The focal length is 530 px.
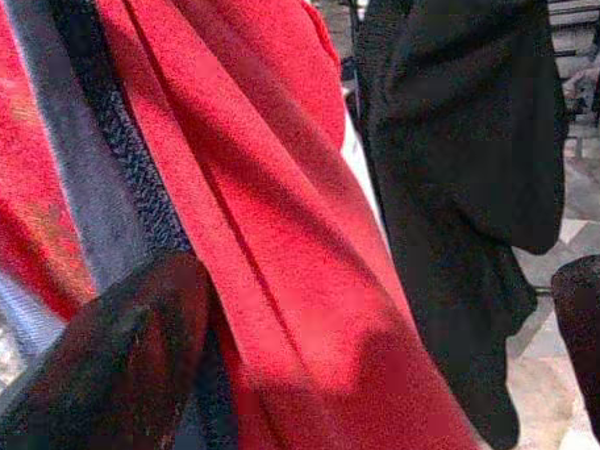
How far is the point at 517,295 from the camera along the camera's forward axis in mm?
566

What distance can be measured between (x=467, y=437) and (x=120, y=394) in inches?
3.46

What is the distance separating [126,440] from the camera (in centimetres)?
6.7

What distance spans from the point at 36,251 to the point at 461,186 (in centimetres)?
39.1

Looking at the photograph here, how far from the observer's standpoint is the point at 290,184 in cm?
10.7

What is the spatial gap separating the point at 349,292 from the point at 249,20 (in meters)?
0.069

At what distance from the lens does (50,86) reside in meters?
0.095

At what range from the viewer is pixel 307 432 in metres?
0.101

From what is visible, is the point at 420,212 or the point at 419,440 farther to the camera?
the point at 420,212

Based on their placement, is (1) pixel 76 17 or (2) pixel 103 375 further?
(1) pixel 76 17

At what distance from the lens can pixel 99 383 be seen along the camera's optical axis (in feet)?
0.209

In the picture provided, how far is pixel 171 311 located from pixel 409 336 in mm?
59

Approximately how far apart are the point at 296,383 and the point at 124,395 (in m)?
0.042

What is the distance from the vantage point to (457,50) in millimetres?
389

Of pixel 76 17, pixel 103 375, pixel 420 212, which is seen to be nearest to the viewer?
pixel 103 375

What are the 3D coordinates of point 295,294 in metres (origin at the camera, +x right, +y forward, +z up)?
(-0.001, 0.109, -0.014)

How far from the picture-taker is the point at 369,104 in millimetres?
384

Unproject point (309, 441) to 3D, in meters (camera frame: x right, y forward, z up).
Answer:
(0.002, 0.101, -0.042)

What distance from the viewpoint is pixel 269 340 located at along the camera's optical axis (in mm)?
102

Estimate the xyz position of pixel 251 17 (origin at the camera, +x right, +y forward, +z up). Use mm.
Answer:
(-11, 130, 50)

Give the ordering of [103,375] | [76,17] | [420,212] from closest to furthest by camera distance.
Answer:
1. [103,375]
2. [76,17]
3. [420,212]

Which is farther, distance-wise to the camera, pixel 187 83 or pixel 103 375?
pixel 187 83

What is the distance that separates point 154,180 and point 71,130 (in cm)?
1.6
